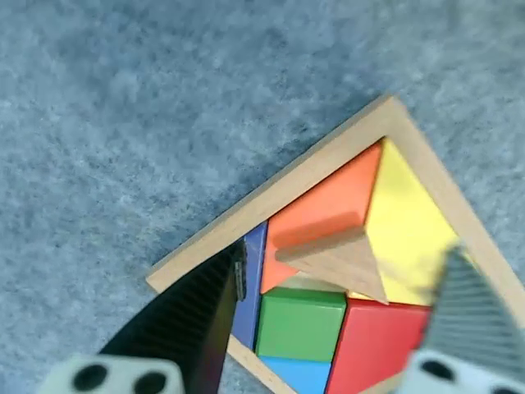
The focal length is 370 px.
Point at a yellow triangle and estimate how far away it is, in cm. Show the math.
Pixel: (408, 231)
Opposite edges: (367, 234), (440, 211)
Apparent size = sqrt((440 - 367)**2 + (234 - 211)**2) = 77 px
True size ~ 2.8 cm
Distance from the camera = focal length * true size / apparent size = 370 * 2.8 / 77 = 13.5 cm
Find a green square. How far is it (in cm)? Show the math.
Pixel: (299, 320)
Opposite edges: (259, 319), (339, 328)
Apparent size = sqrt((339 - 259)**2 + (328 - 319)**2) = 81 px
True size ~ 3.5 cm
Distance from the camera = focal length * true size / apparent size = 370 * 3.5 / 81 = 16.0 cm
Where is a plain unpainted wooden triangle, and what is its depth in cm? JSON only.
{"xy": [340, 258], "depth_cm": 14.1}
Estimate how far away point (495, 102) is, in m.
0.131
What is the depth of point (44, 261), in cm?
16.1
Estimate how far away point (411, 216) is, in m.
0.139
